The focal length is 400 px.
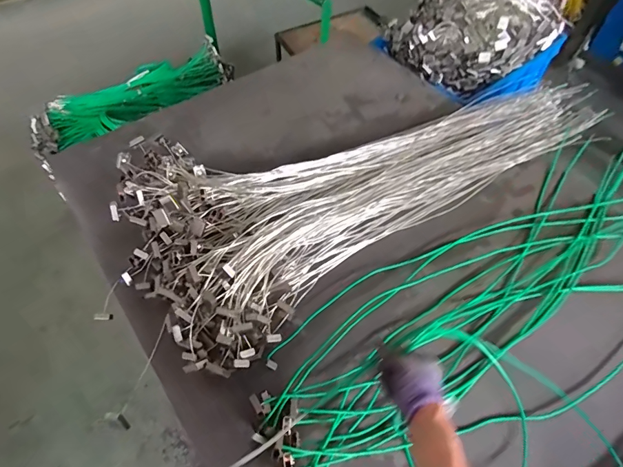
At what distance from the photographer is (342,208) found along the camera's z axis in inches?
30.72

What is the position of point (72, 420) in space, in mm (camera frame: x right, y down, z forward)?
(-801, 627, 1308)

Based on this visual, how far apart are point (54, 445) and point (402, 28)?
1734mm

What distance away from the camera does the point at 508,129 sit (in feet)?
3.388

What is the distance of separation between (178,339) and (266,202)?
1.106 feet

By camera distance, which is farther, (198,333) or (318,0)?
(318,0)

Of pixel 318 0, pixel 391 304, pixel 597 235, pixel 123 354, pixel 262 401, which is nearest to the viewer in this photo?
pixel 262 401

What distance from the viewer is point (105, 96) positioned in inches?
57.69

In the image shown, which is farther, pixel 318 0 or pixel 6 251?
pixel 6 251

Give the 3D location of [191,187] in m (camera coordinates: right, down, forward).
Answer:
(-0.249, -0.095, 0.818)

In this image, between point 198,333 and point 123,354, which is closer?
point 198,333

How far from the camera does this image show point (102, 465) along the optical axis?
1.240 metres

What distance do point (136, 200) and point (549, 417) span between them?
856 millimetres

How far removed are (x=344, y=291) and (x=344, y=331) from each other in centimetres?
8.7

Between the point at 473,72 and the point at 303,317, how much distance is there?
3.063 feet

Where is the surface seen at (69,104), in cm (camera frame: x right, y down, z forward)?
(-87.4, -46.7, 141.1)

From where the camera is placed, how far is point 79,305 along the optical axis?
1.523 metres

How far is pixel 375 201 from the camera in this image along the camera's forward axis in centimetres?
81.2

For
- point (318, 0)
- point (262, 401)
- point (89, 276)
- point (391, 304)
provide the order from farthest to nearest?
point (89, 276), point (318, 0), point (391, 304), point (262, 401)

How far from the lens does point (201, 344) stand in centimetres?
65.2

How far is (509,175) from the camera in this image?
0.955 m

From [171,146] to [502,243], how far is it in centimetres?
76.5

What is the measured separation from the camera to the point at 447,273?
2.616 feet
